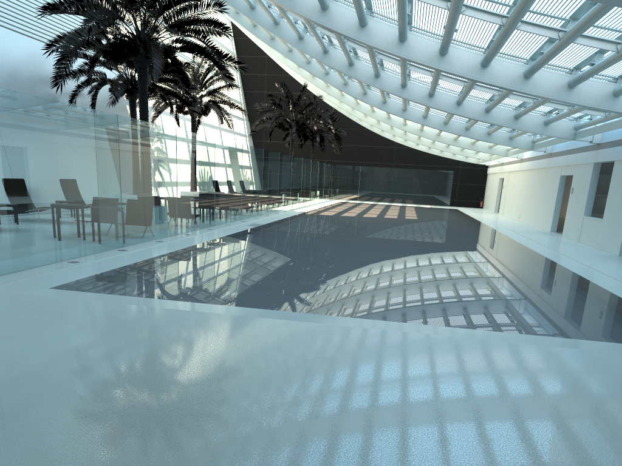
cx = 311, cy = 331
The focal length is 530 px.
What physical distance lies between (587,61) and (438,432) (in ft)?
34.6

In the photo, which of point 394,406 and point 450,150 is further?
point 450,150

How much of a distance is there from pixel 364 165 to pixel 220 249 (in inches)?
1289

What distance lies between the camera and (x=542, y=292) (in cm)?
924

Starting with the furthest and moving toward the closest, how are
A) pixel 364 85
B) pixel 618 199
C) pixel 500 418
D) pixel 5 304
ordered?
pixel 364 85 → pixel 618 199 → pixel 5 304 → pixel 500 418

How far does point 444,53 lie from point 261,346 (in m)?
9.57

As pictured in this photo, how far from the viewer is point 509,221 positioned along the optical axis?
27.2m

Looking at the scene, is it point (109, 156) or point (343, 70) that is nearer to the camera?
point (109, 156)

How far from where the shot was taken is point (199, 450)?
10.8ft

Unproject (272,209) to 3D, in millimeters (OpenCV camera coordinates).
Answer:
(-1732, -5477, 23785)

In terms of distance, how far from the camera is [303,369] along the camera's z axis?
4.78m

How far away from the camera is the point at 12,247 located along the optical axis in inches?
318

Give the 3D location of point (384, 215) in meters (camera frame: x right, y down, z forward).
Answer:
(3.84, -6.07, 27.58)

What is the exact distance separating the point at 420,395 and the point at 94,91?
1818 cm

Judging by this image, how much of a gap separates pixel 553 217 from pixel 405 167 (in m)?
21.7

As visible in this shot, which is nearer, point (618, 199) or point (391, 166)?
point (618, 199)

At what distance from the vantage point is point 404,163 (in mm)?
41616

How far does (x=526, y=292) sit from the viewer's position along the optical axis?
9112 millimetres

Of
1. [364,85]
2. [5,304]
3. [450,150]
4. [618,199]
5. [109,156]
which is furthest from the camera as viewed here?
[450,150]

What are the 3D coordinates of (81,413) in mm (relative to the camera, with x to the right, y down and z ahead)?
(-1603, 573, 3692)

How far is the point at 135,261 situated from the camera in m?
9.94

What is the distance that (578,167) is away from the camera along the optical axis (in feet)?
62.7

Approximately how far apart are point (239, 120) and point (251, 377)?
130 ft
